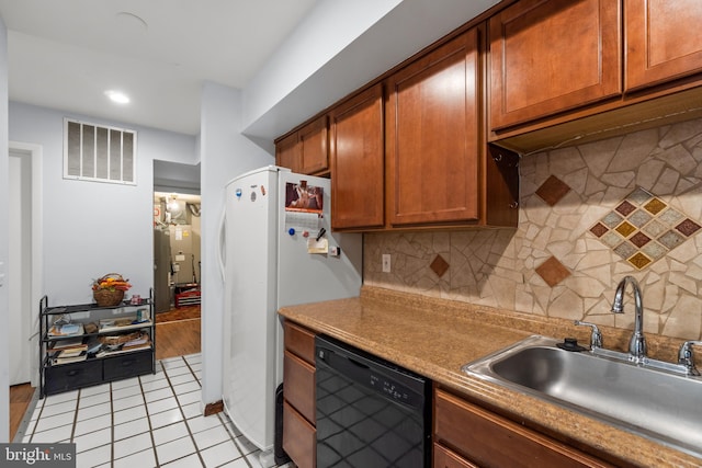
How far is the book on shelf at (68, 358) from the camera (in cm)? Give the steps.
Edge pixels: (54, 359), (86, 355)
True size ≈ 27.0 cm
Size in the image = √((86 − 54)² + (359 − 355)²) = 32 px
Focal length ≈ 320 px
Depth = focal length × true size ÷ size in the image = 320 × 27.0 ÷ 32 = 270.0 cm
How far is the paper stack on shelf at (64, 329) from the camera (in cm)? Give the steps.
Edge pixels: (49, 330), (83, 329)
True size ≈ 29.9 cm
Size in the image = √((83 − 49)² + (330 − 329)²) = 34 px
Depth = focal length × true size ÷ size in the image = 320 × 29.9 ÷ 34 = 281.4 cm
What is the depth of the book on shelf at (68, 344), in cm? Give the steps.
Edge pixels: (47, 348), (84, 342)
True size ≈ 33.3 cm
Size in the image = √((84 − 47)² + (348 − 342)²) = 37 px
Depth = focal length × true size ÷ size in the image = 320 × 33.3 ÷ 37 = 288.0 cm
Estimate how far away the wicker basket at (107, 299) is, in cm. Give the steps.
Edge pixels: (93, 297), (123, 298)
True size ≈ 27.9 cm
Size in the image = √((123 − 93)² + (298 − 297)²) = 30 px
Depth = focal length × true size ÷ size in the image = 320 × 27.9 ÷ 30 = 297.6 cm
